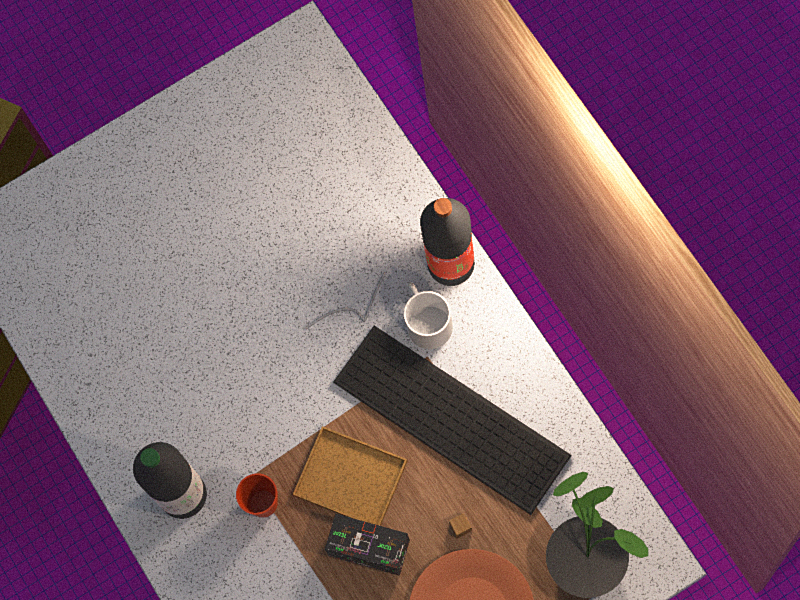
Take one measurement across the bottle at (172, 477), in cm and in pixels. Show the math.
True span ≈ 8.5 cm
Edge pixels: (152, 498), (187, 462)
Span in pixels = √((187 − 152)² + (498 − 462)²) = 50 px
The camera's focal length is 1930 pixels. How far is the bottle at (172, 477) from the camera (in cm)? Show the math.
Depth = focal length × true span / span in pixels = 1930 × 8.5 / 50 = 328.1 cm
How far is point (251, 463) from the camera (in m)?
3.507
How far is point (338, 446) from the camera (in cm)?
350.0
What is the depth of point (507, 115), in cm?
383.6
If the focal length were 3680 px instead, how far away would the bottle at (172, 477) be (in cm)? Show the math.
Depth = focal length × true span / span in pixels = 3680 × 8.5 / 50 = 625.6 cm
